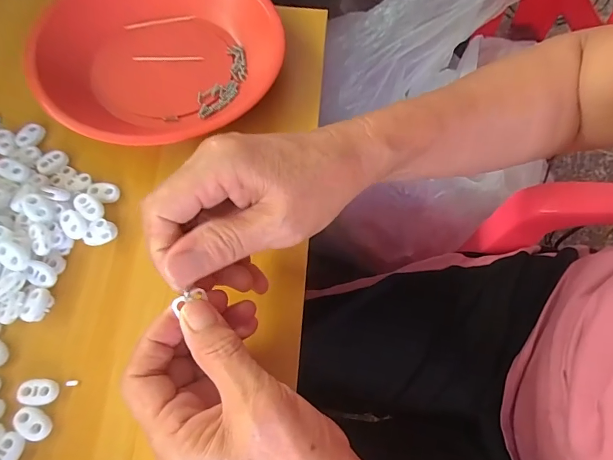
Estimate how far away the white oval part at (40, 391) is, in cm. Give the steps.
Endpoints: (16, 392), (59, 392)
True size ≈ 2.6 cm
Size in the image = 59 - 16 = 43 px
Focal length ≈ 400 px
Distance = focal length × true size / size in the image = 400 × 2.6 / 43 = 24.2 cm
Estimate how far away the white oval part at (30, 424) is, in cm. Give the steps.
Endpoints: (12, 424), (52, 424)
True size ≈ 2.4 cm
Size in the image = 52 - 12 = 40 px
Distance = focal length × true size / size in the image = 400 × 2.4 / 40 = 24.0 cm
